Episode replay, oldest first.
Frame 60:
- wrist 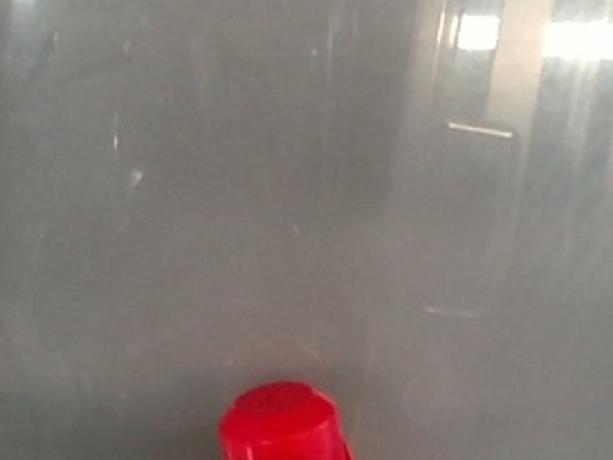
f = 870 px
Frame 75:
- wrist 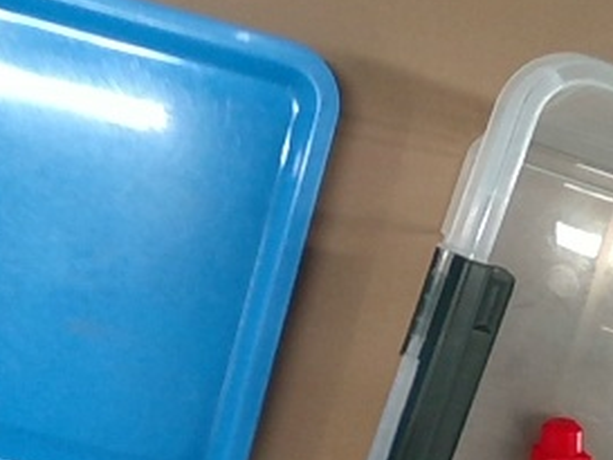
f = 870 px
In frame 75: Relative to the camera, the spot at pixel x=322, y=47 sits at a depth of 21.9 inches.
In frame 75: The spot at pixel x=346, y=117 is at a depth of 22.0 inches.
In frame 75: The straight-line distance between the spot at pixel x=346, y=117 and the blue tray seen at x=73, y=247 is 7.6 inches.
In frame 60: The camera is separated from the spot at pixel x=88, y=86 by 7.5 inches.
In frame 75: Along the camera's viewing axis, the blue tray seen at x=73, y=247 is 22.0 inches out.
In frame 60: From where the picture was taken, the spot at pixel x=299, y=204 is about 7.8 inches away.
